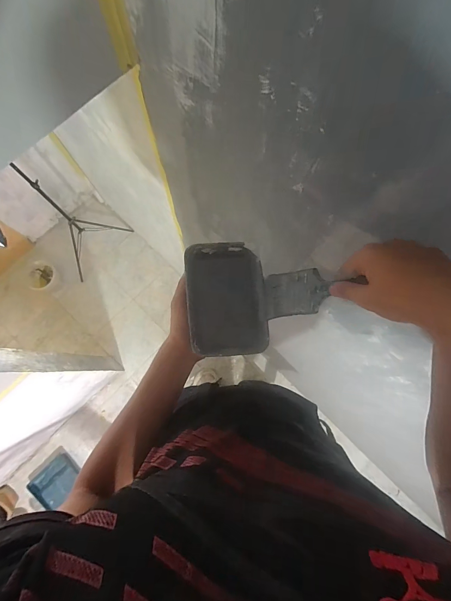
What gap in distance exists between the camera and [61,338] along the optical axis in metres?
2.284

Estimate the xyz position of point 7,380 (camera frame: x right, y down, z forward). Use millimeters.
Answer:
(-724, 265, 1060)

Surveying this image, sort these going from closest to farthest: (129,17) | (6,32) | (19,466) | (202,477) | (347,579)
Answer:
(347,579) < (202,477) < (6,32) < (129,17) < (19,466)

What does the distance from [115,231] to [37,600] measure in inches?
90.58

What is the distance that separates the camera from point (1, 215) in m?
1.974

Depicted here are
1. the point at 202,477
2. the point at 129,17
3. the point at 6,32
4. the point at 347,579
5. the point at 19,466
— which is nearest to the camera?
the point at 347,579

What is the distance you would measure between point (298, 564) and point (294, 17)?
0.441 meters

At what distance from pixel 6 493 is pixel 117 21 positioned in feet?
8.407

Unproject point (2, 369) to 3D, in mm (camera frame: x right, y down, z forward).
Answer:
(-712, 220, 1017)

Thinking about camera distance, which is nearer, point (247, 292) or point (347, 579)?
point (347, 579)

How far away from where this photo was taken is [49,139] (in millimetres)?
1797

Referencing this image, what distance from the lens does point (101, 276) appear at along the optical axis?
2.321 metres

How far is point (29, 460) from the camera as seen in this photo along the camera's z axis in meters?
2.036

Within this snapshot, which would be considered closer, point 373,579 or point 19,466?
point 373,579

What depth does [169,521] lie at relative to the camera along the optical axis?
232mm

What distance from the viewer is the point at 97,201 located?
247.3 centimetres

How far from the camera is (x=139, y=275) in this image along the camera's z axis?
2420mm

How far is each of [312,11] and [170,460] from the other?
0.453 m

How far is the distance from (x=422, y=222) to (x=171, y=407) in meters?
0.430

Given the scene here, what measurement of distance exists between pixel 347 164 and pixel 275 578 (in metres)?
0.407

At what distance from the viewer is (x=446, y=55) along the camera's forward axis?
239 mm

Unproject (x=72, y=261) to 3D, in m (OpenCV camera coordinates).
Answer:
(-1.081, -0.276, 2.255)
